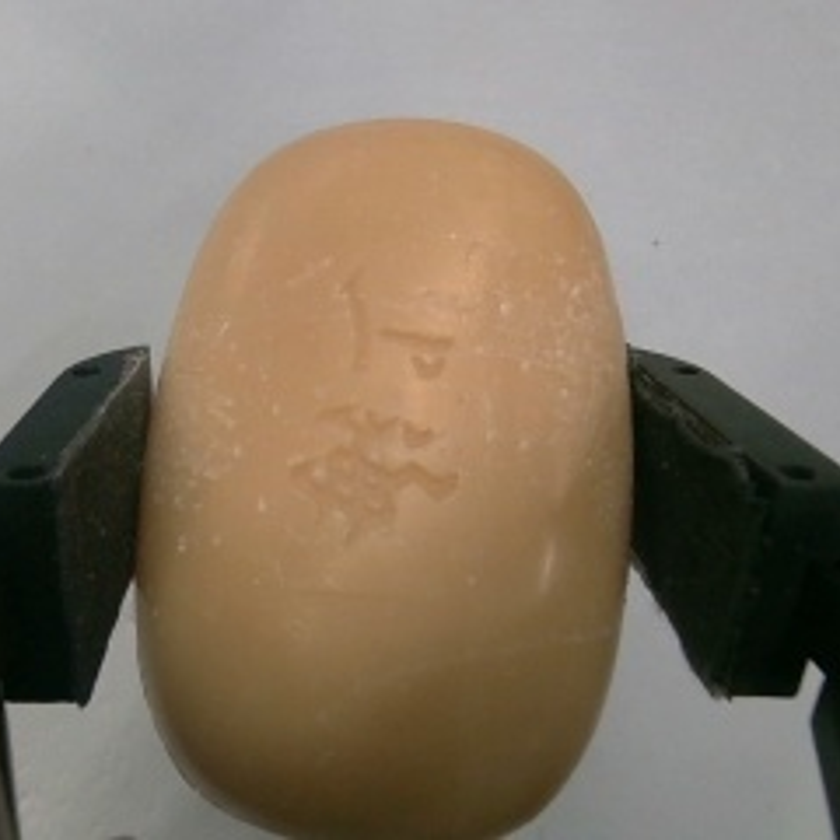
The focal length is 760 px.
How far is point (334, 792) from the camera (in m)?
0.08
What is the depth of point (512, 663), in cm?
7.8
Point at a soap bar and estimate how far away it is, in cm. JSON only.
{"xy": [386, 467], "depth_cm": 7.8}
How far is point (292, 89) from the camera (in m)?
0.20
